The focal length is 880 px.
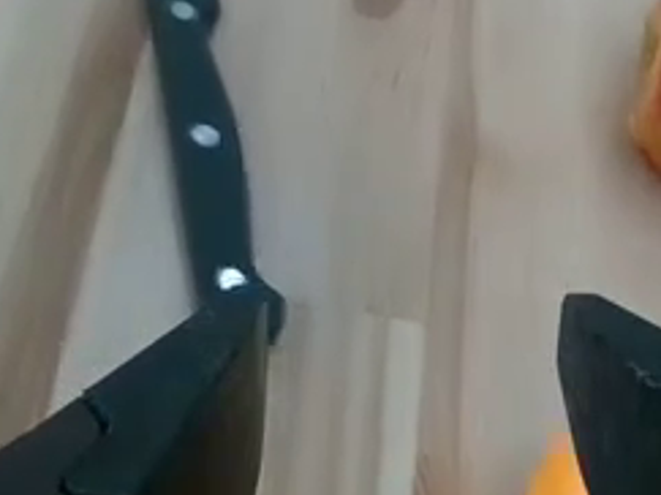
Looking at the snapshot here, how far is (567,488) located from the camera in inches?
7.33

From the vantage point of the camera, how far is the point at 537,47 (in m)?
0.274

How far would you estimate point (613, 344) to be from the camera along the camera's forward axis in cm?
9.0

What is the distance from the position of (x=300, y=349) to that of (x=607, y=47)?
14.5 cm

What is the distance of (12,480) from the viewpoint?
0.063 metres

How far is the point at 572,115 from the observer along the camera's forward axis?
10.51 inches

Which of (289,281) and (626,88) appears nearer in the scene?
(289,281)

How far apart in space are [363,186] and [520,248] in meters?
0.047

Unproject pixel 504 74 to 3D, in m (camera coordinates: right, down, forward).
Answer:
(0.054, -0.053, 0.268)

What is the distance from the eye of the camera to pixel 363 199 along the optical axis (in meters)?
0.241

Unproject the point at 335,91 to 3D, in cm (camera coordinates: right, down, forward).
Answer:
(0.2, -4.5, 25.3)

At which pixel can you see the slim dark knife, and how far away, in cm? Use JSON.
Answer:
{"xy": [189, 77], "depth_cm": 23.2}

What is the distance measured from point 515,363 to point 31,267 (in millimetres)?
125

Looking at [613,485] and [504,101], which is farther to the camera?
[504,101]

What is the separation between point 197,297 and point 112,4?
0.093 meters

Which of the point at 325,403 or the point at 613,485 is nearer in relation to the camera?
the point at 613,485

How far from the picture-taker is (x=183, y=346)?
0.088 metres

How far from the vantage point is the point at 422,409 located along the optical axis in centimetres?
22.3
